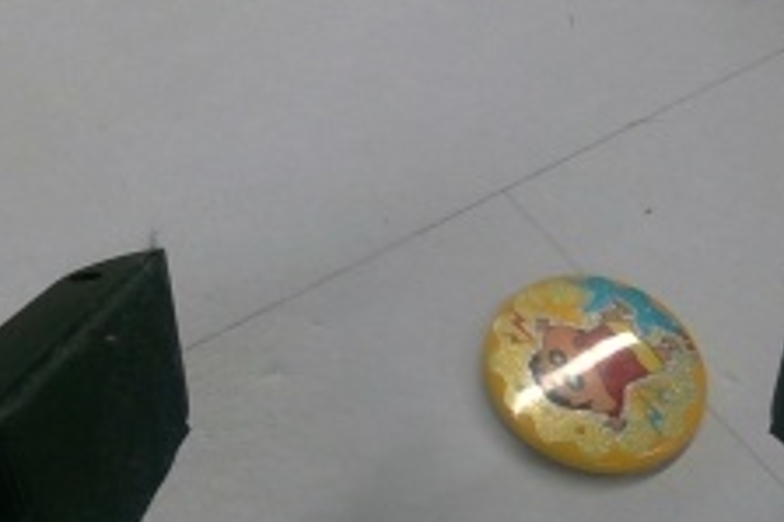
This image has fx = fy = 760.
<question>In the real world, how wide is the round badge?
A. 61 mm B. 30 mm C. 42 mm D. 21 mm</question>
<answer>C</answer>
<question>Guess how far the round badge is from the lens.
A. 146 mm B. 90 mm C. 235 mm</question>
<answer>A</answer>
